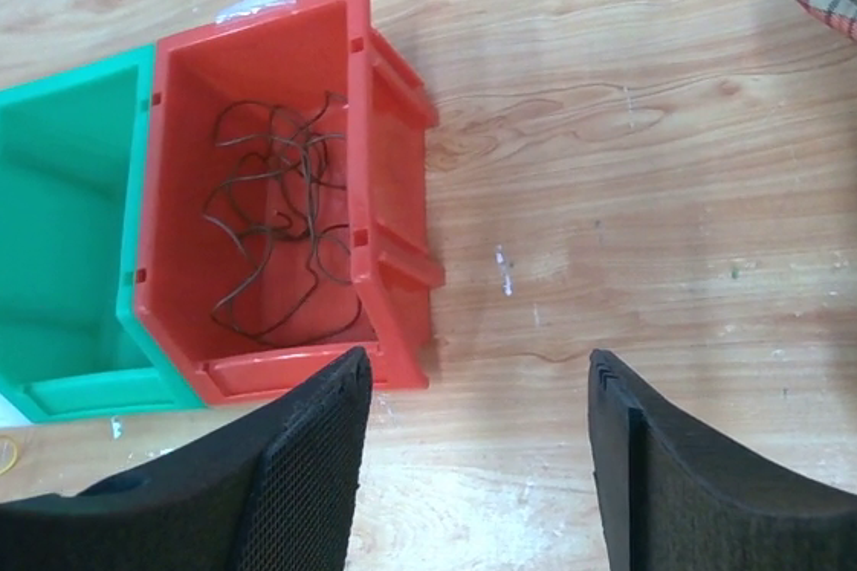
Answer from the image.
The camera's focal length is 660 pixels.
Q: Which way should I slide the picture under the crop box to centre the green plastic bin at (x=52, y=234), right or left?
A: left
B: right
A: B
Q: Should someone behind the camera, looking the same way, grab the green plastic bin at (x=52, y=234) with their right or left hand if they want to reach across their body?
A: left
B: right
A: B
